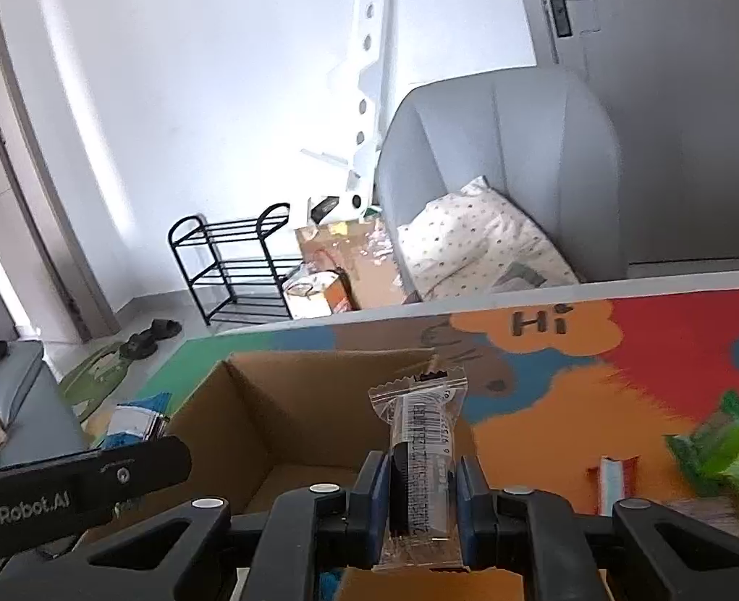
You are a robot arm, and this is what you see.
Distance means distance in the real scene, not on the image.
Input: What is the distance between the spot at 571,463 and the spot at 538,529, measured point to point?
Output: Around 27.1 cm
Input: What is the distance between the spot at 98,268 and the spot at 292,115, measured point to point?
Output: Around 150.0 cm
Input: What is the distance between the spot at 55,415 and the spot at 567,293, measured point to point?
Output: Around 166.9 cm
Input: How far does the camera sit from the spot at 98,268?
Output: Around 277.0 cm
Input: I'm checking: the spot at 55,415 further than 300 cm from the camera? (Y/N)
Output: N
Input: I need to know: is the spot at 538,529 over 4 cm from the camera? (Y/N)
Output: Y
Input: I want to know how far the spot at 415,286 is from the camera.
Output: Around 99.9 cm
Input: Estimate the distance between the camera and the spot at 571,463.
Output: Around 32.0 cm
